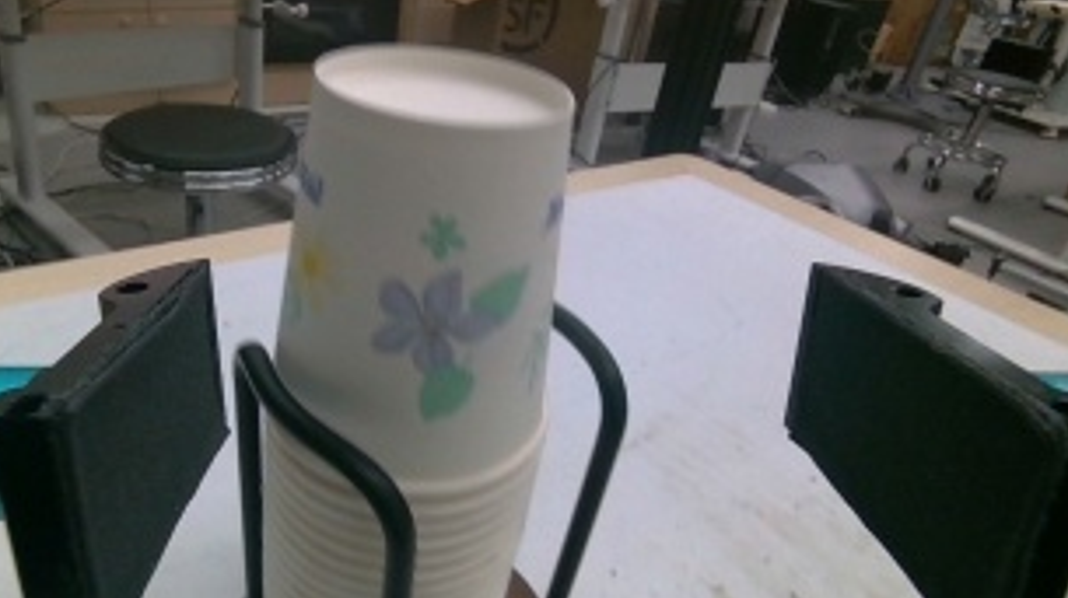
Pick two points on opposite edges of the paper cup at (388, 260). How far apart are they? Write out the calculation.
Real size ≈ 5.6 cm
Opposite edges: (291, 250), (555, 278)
Size in the image = √((555 − 291)² + (278 − 250)²) = 265 px
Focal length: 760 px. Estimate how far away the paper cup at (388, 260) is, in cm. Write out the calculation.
Distance = focal length × real size ÷ size in the image = 760 × 5.6 ÷ 265 = 16.1 cm
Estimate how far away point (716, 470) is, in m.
0.361
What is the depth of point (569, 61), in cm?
268.6
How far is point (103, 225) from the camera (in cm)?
176.4
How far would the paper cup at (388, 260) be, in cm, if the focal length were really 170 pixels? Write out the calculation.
Distance = focal length × real size ÷ size in the image = 170 × 5.6 ÷ 265 = 3.6 cm
